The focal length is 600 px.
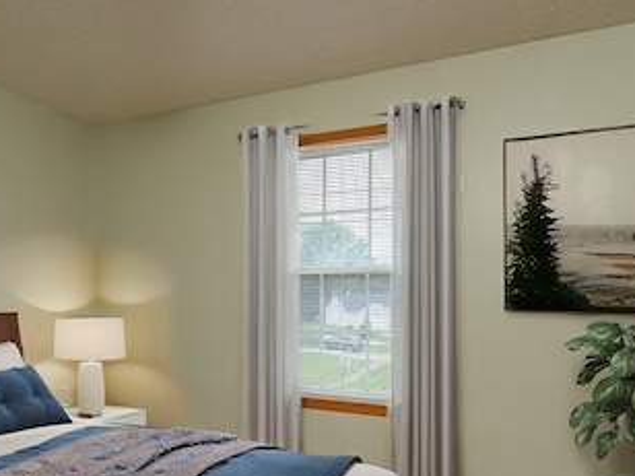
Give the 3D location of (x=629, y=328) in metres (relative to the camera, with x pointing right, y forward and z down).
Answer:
(1.38, 2.87, 0.42)

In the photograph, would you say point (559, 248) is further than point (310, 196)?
No

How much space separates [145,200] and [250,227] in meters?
0.95

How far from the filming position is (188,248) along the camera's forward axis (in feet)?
13.7

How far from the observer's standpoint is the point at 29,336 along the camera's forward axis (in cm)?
378

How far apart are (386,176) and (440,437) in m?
1.58

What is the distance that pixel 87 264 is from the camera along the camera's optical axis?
14.3 ft

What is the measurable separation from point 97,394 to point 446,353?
217 cm

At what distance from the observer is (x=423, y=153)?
3.60 metres

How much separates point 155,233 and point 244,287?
0.87 m

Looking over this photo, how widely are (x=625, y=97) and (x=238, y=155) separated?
221 cm

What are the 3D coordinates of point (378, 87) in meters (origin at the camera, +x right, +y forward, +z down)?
(0.34, 3.82, -0.89)

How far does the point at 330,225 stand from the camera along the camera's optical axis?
3.94m

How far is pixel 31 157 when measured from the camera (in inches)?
155

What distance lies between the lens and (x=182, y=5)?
2.86 meters

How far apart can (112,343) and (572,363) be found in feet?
8.95

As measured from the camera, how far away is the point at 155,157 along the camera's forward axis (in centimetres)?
434

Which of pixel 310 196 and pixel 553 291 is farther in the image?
pixel 310 196

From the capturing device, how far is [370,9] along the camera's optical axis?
3024 mm

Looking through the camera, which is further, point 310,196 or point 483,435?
point 310,196

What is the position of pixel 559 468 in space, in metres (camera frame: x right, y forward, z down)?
(1.26, 3.24, 1.23)
